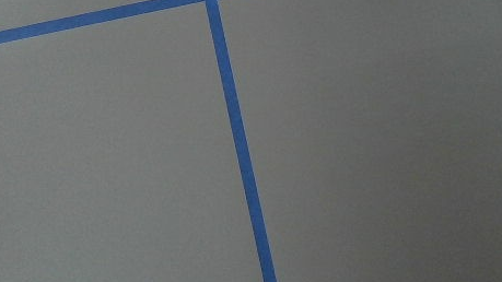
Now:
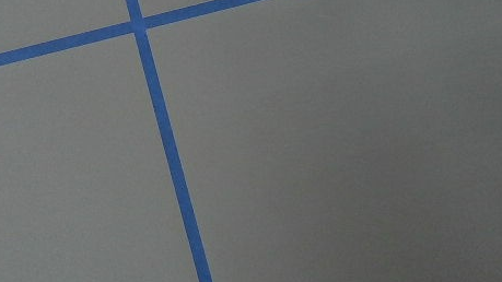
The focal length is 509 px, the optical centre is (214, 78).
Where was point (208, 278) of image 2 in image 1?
[266, 248]
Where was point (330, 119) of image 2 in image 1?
[401, 100]
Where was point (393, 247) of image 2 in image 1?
[456, 234]
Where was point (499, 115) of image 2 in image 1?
out of view
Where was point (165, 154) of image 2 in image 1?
[230, 124]
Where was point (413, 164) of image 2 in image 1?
[485, 151]
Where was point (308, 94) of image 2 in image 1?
[380, 73]
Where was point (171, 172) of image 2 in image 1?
[235, 142]
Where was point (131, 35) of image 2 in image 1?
[202, 3]
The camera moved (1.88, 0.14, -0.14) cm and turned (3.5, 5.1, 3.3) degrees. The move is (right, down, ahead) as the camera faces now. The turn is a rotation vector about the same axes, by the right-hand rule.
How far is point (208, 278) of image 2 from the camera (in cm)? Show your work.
Same point in image 1: (266, 248)
Lens distortion: small
With the camera's turn undone = (266, 248) rotated by (-3.5, -5.1, -3.3) degrees = (232, 280)
Shift in x = 232 − 208 = 24 px
Pixels from centre = 232 − 214 = 18 px
Depth = (focal length × move right − pixels from centre × move ahead) ÷ shift = (509 × 1.88 − 18 × (-0.14)) ÷ 24 = (956.92 − (-2.52)) ÷ 24 = 959.44 ÷ 24 = 40.0 cm
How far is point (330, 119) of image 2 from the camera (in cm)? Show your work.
Same point in image 1: (401, 100)
Lens distortion: small
With the camera's turn undone = (401, 100) rotated by (-3.5, -5.1, -3.3) degrees = (353, 121)
Shift in x = 353 − 330 = 23 px
Pixels from centre = 353 − 214 = 139 px
Depth = (focal length × move right − pixels from centre × move ahead) ÷ shift = (509 × 1.88 − 139 × (-0.14)) ÷ 23 = (956.92 − (-19.46)) ÷ 23 = 976.38 ÷ 23 = 42.5 cm
